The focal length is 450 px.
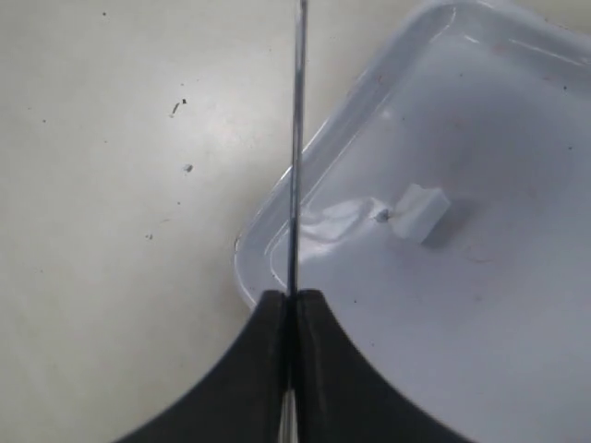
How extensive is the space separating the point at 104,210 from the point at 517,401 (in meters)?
0.28

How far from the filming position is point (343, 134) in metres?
0.25

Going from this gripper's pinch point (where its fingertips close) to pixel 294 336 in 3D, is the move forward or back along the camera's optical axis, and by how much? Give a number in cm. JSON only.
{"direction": "back", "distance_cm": 2.0}

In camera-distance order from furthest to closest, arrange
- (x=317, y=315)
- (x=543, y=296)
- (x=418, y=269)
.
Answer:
(x=418, y=269), (x=543, y=296), (x=317, y=315)

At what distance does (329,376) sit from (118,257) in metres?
0.27

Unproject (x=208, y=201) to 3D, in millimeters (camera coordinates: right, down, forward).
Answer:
(-55, 0, 289)

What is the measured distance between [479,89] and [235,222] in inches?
5.99

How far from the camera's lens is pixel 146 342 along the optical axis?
290mm

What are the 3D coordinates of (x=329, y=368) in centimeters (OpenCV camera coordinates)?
(0.6, 2.9, 7.9)

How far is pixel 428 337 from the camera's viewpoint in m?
0.21

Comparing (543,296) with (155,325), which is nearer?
(543,296)

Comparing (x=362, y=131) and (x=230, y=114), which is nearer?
(x=362, y=131)

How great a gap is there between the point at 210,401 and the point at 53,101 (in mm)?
402

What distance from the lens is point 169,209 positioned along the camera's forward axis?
305mm

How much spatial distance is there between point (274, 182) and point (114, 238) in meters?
0.14

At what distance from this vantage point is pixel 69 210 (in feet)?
1.17

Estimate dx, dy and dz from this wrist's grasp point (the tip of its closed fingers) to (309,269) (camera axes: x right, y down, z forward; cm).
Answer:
(0.9, 0.4, 12.1)

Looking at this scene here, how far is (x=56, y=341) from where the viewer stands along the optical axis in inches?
13.03

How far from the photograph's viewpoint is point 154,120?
33.0 centimetres

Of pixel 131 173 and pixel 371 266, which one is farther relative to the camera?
pixel 131 173

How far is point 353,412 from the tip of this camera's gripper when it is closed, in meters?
0.06

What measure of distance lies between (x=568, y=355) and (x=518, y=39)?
139 mm

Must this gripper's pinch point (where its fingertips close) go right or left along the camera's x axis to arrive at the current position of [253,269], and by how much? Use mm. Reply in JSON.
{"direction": "left", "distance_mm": 22}

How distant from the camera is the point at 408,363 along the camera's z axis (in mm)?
208

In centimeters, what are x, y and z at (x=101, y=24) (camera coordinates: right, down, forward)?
(-16.4, -15.1, 39.0)

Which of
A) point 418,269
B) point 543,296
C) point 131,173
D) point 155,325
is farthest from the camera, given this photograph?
point 131,173

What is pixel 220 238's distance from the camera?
27.9 centimetres
